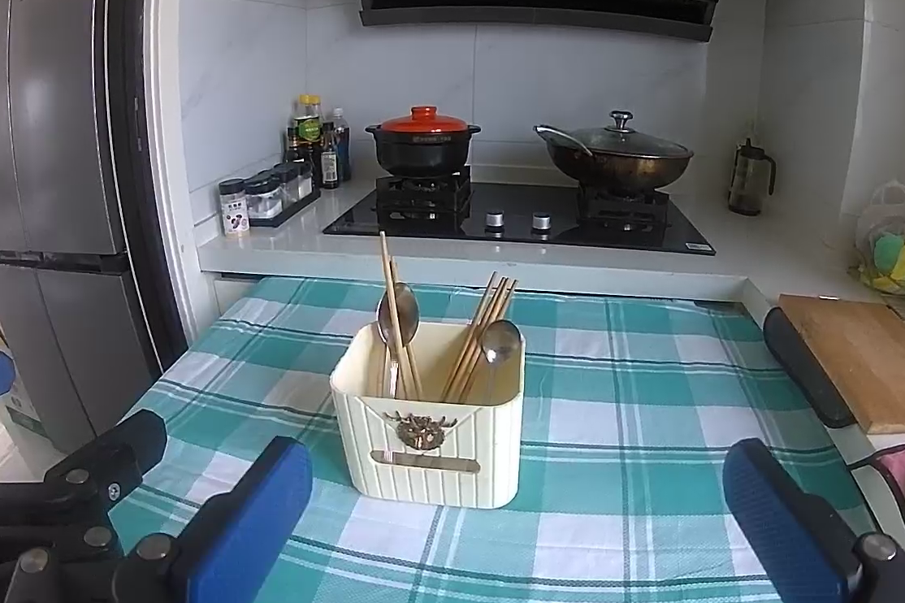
* **the red-lidded pot width across:** 213mm.
* **the wooden cutting board camera range:** 462mm.
* **true distance the stove near (445, 208) to the red-lidded pot near (427, 141):** 145mm.
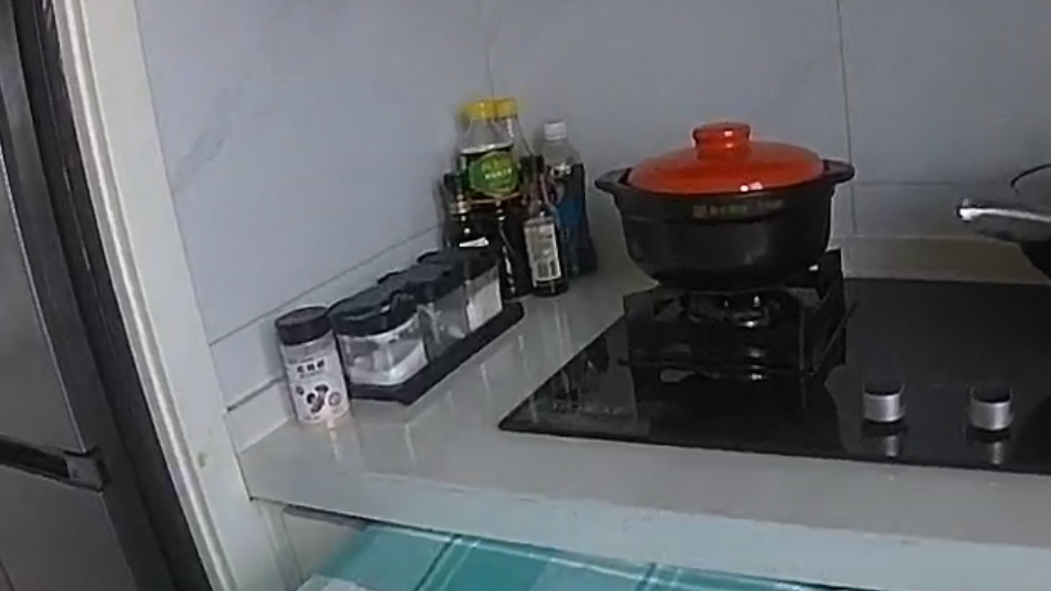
* **the stove near (840, 369) camera range:** 857mm.
* **true distance the red-lidded pot near (728, 210) to the stove near (840, 369):** 180mm.
